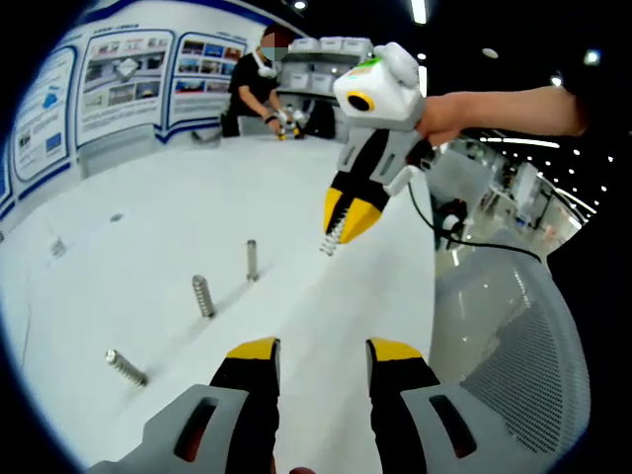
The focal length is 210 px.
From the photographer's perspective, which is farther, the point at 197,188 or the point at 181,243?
the point at 197,188

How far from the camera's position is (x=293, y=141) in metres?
1.23

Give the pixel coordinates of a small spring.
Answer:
(328, 240)

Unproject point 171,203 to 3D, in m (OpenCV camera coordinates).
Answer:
(-0.323, -0.082, 0.369)

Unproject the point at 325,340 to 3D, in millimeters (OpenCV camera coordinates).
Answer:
(6, 106, 208)

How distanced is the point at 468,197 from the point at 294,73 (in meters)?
2.40

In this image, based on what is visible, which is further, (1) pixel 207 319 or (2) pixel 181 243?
(2) pixel 181 243

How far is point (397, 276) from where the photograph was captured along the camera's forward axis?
31.7 centimetres

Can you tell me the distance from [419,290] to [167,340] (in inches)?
13.62

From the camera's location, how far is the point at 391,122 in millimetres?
163

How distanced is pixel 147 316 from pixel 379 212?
0.918 feet

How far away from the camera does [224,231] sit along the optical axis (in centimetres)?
33.0

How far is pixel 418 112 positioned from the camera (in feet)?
0.50

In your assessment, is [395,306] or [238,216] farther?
[238,216]

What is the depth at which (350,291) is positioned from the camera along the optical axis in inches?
10.84

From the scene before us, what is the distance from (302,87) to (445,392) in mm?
2763

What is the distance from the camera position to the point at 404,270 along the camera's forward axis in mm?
336

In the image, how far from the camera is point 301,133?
135.4 centimetres
